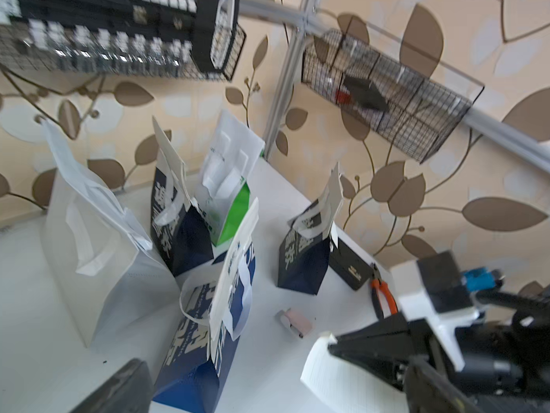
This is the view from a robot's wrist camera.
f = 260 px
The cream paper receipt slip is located 22.4 centimeters from the end effector's fingertips.
